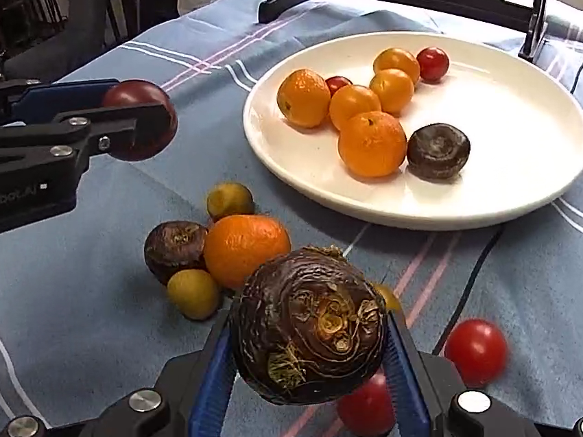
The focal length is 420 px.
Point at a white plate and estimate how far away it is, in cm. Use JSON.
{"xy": [527, 130], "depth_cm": 29.4}
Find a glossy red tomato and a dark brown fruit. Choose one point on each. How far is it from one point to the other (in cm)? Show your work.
Glossy red tomato: at (432, 58), depth ≈ 34.3 cm
Dark brown fruit: at (306, 318), depth ≈ 10.3 cm
Gap across the image ≈ 19.5 cm
Depth gap = 34.3 - 10.3 = 24.0 cm
Distance = √(gap across the image² + depth gap²) = √(19.5² + 24.0²) = 30.9 cm
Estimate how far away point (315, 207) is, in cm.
26.7
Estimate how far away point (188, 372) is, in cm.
8.8
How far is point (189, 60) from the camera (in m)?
0.442
